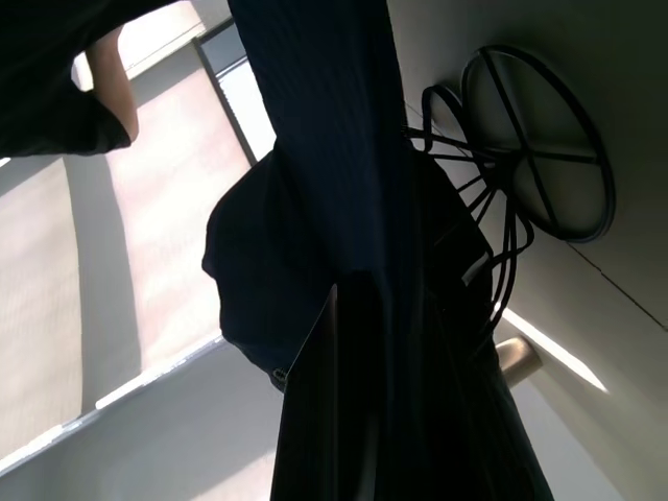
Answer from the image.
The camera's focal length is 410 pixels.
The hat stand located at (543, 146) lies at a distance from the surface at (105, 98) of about 875 millimeters.
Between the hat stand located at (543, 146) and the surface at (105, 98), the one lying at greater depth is the surface at (105, 98).
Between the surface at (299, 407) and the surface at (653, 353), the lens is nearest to the surface at (299, 407).
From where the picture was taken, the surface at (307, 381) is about 67 millimeters away.
